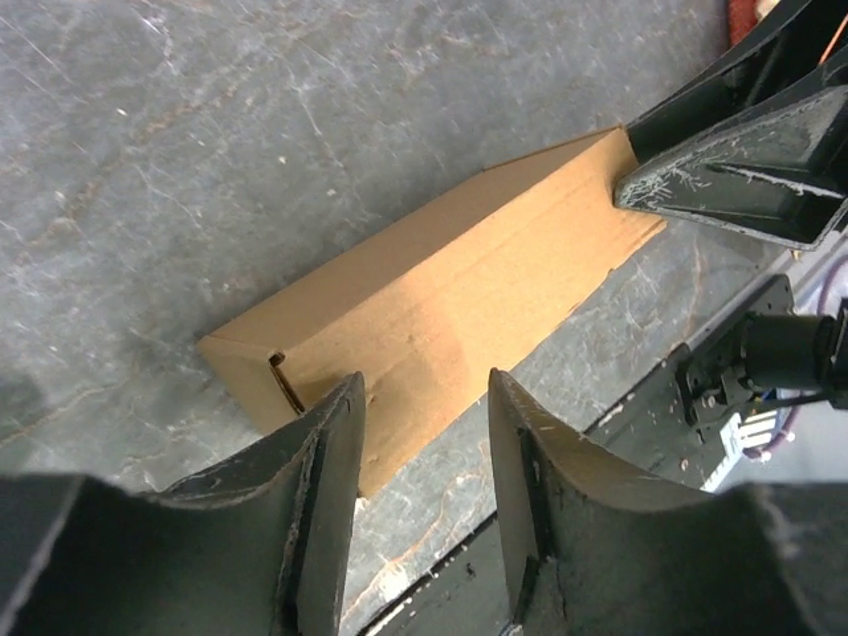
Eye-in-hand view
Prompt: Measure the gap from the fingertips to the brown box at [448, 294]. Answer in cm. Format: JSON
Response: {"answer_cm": 3.5}

